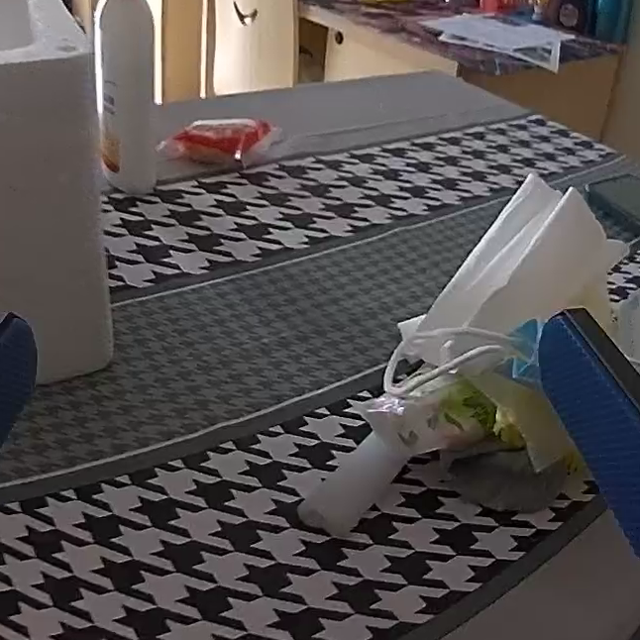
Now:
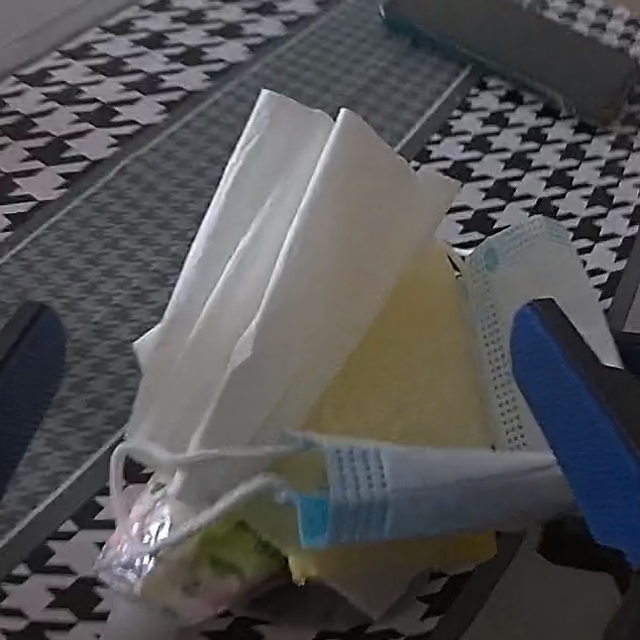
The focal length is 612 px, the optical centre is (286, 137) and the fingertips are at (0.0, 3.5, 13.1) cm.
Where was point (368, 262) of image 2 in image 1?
[571, 272]
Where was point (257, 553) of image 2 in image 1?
[473, 419]
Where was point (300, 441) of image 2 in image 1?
[521, 338]
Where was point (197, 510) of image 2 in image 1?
[460, 354]
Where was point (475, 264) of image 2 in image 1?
[627, 310]
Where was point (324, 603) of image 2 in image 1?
[495, 482]
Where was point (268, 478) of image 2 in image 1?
[502, 347]
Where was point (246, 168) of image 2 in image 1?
[515, 212]
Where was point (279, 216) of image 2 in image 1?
[529, 233]
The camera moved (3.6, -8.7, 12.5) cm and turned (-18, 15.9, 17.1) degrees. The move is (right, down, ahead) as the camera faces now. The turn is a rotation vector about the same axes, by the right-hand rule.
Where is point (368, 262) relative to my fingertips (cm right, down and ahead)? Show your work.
Same point in image 1: (571, 272)
Lens distortion: large, but it has little effect on this depth
Without the rotation = (571, 272) rotated by (18, -15.9, -17.1) degrees = (381, 18)
Shift in y = 18 - 262 = -244 px
Pixels from centre = 18 - 137 = -119 px
Depth = (focal length * move down - pixels from centre * move ahead) / shift = (612 * (-8.7) - (-119) * 12.5) / (-244) = (-5324.4 - (-1487.5)) / (-244) = -3836.9 / (-244) = 15.7 cm
Right of the camera = (x - centre x) * depth / focal length = (368 - 286) * 15.7 / 612 = 2.1 cm
Down from the camera = (y - centre y) * depth / focal length = (262 - 137) * 15.7 / 612 = 3.2 cm
From the fingertips = (right, down, depth) - fingertips = (2.1, 3.2, 15.7) - (0.0, 3.5, 13.1) = (2.1, -0.3, 2.6) cm
Between the fingers? no
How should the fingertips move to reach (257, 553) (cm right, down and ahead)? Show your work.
Same point in image 1: (473, 419)
Lens distortion: too large to triangulate
Depth: about 13.2 cm
Right of the camera: about -0.8 cm
Down from the camera: about 10.8 cm
From the fingertips = (right, down, depth) - fingertips = (-0.8, 10.8, 13.2) - (0.0, 3.5, 13.1) = (-0.8, 7.3, 0.1) cm
Between the fingers? no
